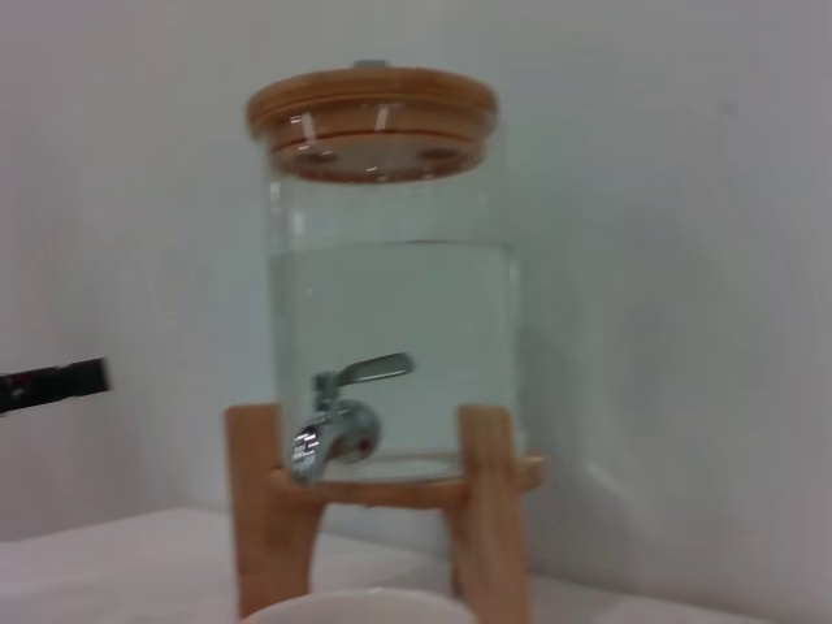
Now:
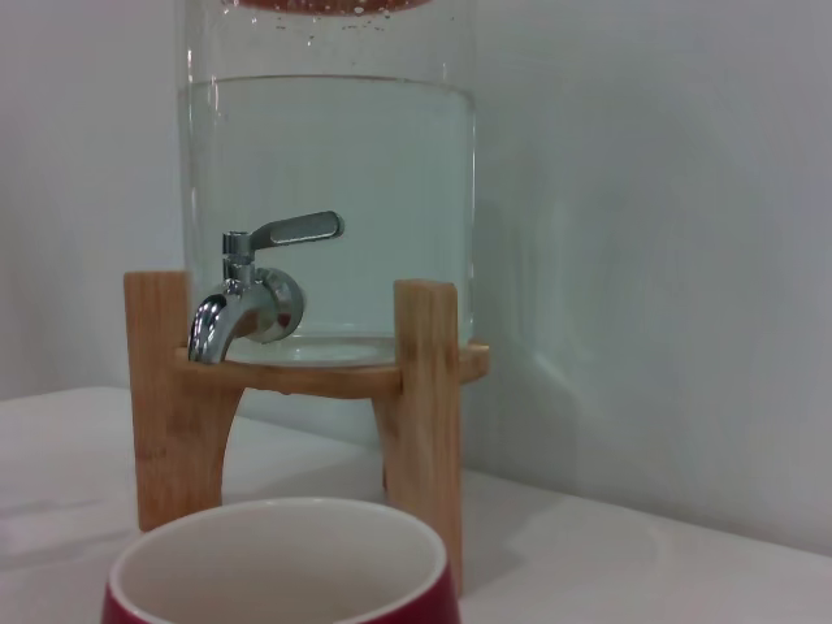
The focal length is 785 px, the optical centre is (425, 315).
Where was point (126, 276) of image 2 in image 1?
[227, 410]
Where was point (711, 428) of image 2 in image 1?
[753, 524]
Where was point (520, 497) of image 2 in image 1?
[582, 598]
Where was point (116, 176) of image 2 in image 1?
[200, 316]
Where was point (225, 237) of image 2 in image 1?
[315, 377]
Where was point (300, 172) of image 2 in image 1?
[374, 319]
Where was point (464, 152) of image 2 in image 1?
[509, 292]
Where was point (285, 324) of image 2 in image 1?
[366, 447]
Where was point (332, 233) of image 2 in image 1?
[404, 370]
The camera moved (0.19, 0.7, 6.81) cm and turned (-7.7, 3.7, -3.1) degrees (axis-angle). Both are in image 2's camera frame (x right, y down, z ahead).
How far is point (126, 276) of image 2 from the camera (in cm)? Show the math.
Same point in image 1: (227, 410)
Lens distortion: small
With the camera's turn undone = (227, 410) rotated by (7.7, -3.7, 3.1) degrees = (171, 292)
Disparity in x = 171 - 126 = 45 px
Pixels from centre = 171 - 425 = -254 px
Depth = (focal length * move right - pixels from centre * move ahead) / disparity = (785 * 0.19 - (-254) * 6.81) / 45 = (149.15 - (-1729.74)) / 45 = 1878.89 / 45 = 41.8 cm
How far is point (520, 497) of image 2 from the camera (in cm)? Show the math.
Same point in image 1: (582, 598)
Lens distortion: small
With the camera's turn undone = (582, 598) rotated by (7.7, -3.7, 3.1) degrees = (513, 488)
Disparity in y = 488 - 497 = -9 px, too small to triangulate
Depth by eye ~ 50.3 cm
